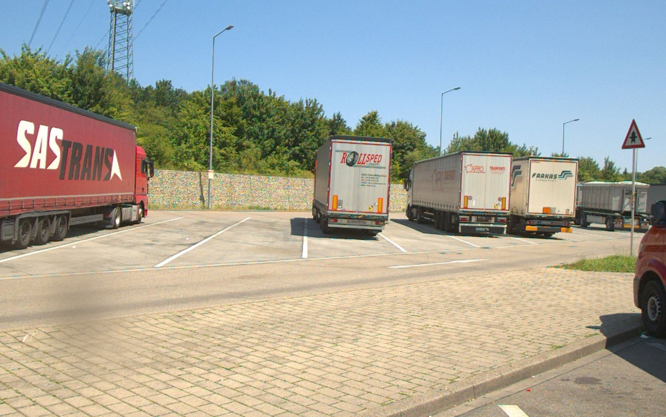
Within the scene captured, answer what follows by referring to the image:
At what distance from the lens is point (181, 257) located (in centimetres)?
1756

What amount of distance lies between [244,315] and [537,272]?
320 inches

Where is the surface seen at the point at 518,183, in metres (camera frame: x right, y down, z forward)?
(9.77, -1.23, 34.61)

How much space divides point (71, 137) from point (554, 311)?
16154 mm

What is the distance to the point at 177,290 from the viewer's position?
1092 cm

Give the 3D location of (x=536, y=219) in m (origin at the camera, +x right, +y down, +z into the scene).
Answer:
(10.37, 0.56, 33.50)

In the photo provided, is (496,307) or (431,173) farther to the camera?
(431,173)

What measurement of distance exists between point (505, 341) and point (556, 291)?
14.5 feet

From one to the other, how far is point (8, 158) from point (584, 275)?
13711 mm

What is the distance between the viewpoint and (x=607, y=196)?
47.7m

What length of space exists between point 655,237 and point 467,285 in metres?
3.82

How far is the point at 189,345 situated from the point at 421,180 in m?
36.9

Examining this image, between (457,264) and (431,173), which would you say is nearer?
(457,264)

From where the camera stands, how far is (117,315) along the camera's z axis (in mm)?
8417

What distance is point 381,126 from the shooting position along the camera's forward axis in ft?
233

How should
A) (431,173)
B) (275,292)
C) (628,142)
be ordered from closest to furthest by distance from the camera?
(275,292), (628,142), (431,173)

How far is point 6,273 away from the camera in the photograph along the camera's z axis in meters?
13.2

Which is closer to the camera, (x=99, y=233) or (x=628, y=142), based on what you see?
(x=628, y=142)

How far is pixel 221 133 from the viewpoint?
53.3m

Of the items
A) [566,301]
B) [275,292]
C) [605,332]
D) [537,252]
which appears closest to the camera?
[605,332]

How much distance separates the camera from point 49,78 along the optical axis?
42560 millimetres

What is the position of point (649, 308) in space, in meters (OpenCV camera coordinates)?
(4.08, 1.23, 8.52)

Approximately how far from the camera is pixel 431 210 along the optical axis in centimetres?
4163
